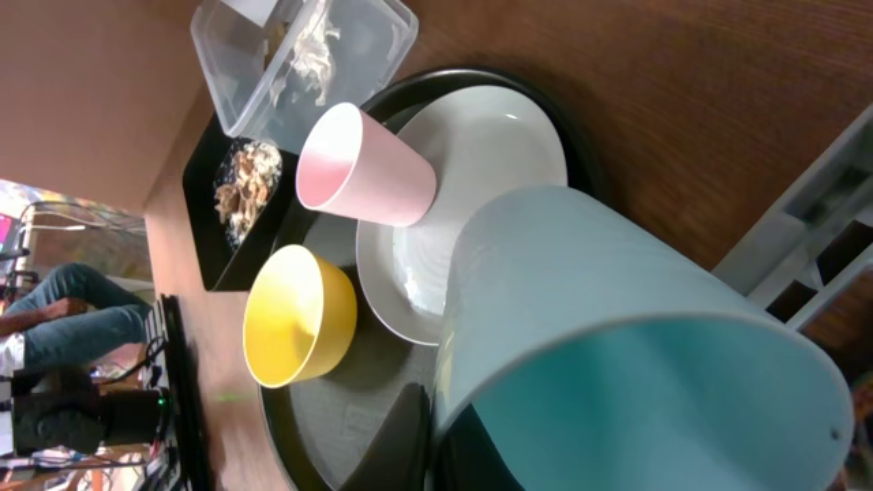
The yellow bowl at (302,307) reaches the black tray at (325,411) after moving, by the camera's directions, 3 centimeters right, 8 centimeters down and 5 centimeters back.
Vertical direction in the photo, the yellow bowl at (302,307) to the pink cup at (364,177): up.
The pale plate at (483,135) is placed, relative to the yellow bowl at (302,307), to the right in this shot.
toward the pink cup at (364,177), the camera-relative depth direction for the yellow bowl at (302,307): closer
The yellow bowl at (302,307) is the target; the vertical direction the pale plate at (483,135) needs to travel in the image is down.
